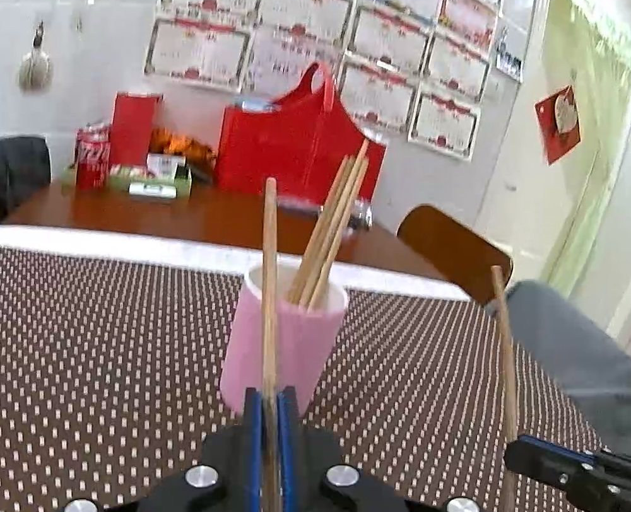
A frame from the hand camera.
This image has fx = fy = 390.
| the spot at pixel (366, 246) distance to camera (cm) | 80.6 |
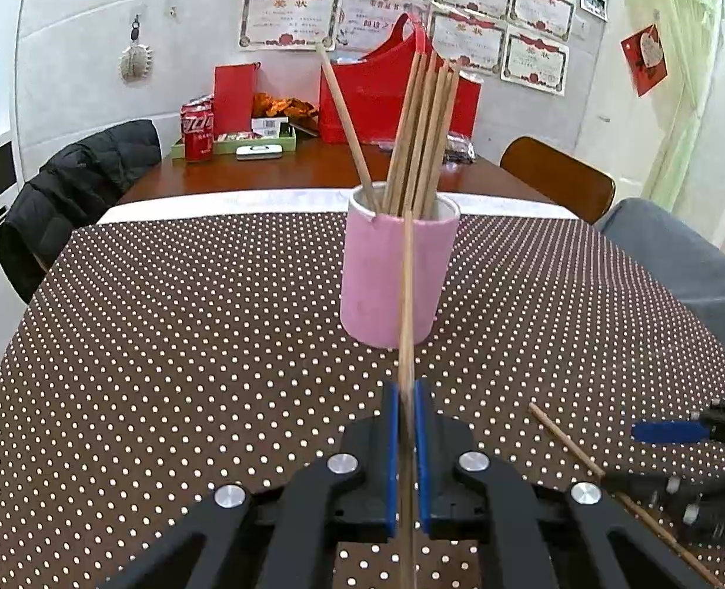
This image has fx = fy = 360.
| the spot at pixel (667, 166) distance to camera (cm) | 138.0 |
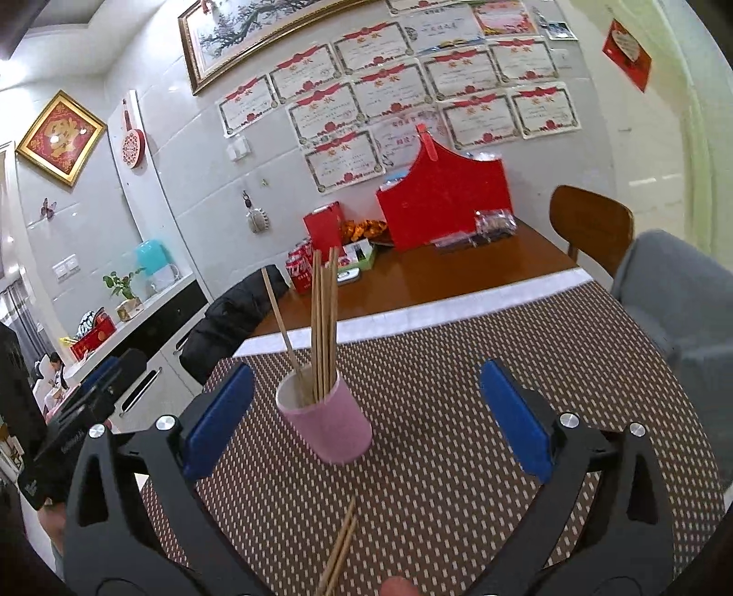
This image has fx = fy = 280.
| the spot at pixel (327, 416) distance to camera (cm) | 26.5 |
